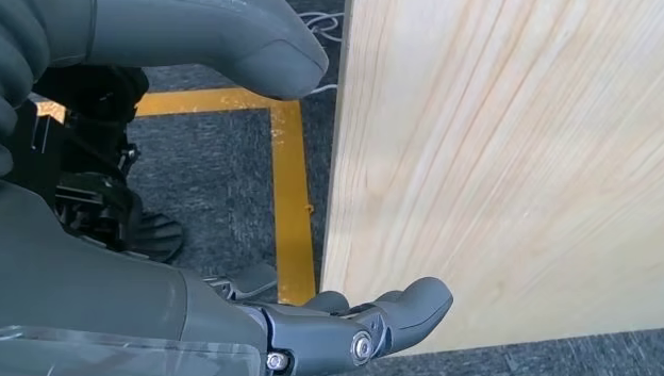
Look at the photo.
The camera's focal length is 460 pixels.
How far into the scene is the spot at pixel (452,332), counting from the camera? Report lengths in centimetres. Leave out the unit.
62.4

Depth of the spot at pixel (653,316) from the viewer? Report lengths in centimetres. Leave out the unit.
67.8

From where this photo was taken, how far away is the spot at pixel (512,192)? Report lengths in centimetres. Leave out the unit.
30.7

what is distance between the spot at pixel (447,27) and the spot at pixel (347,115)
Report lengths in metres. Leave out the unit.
0.064

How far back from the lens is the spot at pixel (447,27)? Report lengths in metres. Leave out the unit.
0.184

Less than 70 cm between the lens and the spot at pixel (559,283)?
Yes.

